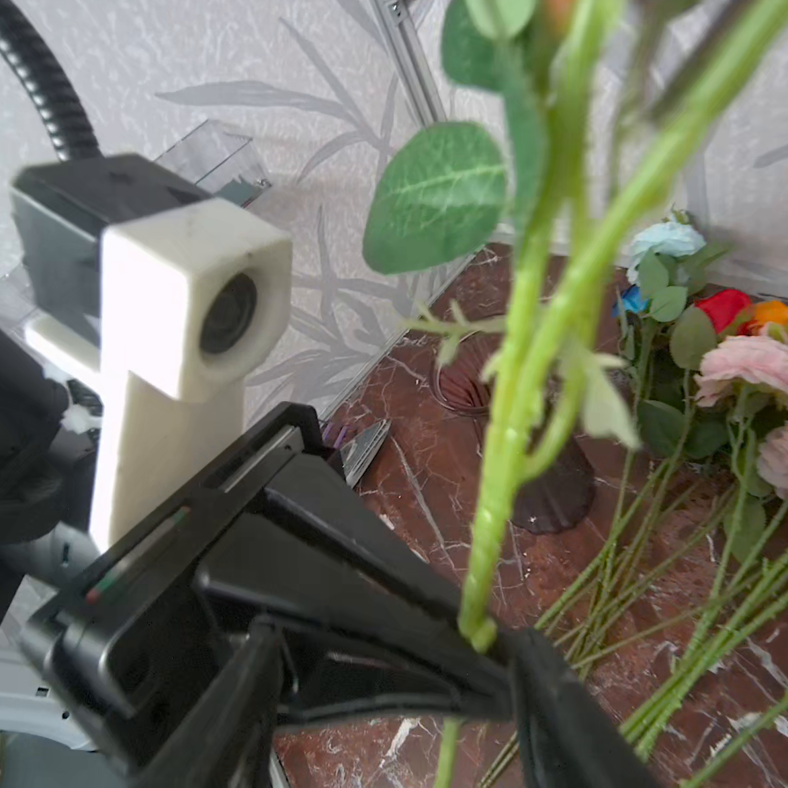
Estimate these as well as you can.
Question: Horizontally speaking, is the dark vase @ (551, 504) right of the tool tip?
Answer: yep

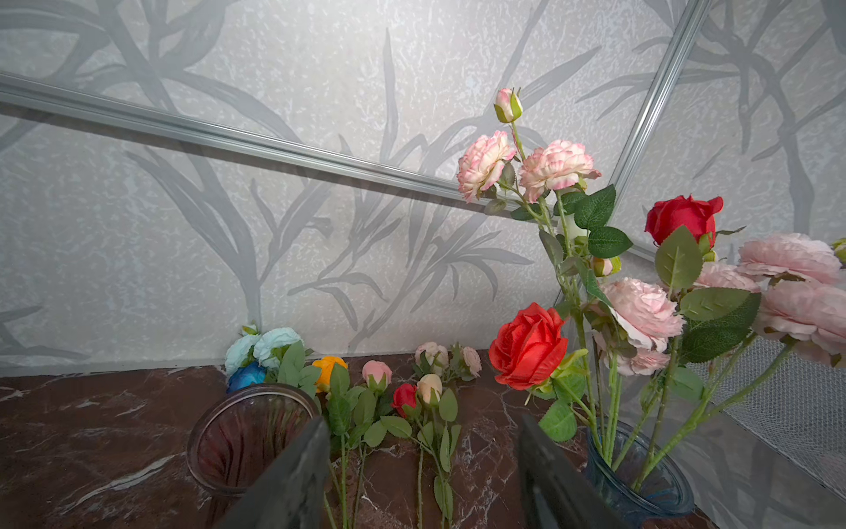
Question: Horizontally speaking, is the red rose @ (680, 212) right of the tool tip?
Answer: yep

